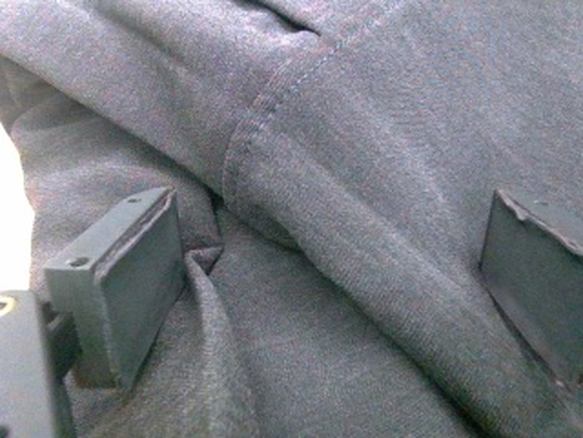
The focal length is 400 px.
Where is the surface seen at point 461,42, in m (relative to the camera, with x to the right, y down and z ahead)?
(0.059, -0.061, 0.133)

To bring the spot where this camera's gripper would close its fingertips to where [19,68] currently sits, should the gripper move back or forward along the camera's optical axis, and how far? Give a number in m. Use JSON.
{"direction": "forward", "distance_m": 0.032}

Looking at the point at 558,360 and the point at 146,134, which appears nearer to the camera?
the point at 558,360

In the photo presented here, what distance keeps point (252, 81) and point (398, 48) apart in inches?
1.93

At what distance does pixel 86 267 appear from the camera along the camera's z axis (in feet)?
0.223

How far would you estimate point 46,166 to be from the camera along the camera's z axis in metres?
0.129

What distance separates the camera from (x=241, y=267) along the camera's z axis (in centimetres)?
11.6

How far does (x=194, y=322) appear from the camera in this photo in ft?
0.318

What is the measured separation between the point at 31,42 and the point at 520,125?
162mm

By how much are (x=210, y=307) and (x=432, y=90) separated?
0.308ft

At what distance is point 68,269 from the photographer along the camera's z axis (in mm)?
67

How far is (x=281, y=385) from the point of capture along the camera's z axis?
94mm

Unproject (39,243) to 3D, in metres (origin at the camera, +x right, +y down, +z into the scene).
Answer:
(-0.066, 0.006, 0.106)

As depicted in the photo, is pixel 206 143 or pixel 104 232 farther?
pixel 206 143

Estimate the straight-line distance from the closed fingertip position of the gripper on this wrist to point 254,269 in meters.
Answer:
0.028

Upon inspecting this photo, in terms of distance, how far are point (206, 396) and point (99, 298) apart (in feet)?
0.102

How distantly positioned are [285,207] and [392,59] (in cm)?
5.9

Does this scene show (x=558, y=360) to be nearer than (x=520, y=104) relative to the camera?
Yes

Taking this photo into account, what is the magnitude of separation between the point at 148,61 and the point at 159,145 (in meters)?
0.028

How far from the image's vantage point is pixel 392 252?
3.82 inches

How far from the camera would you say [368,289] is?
0.095m

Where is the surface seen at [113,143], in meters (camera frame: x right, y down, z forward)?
(-0.058, -0.025, 0.131)

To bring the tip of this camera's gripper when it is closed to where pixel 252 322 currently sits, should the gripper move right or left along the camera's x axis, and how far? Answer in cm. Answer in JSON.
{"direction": "left", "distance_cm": 2.5}

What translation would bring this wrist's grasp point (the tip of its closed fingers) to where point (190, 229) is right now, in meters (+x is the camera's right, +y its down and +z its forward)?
(-0.045, 0.001, 0.008)

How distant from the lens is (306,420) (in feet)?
0.296
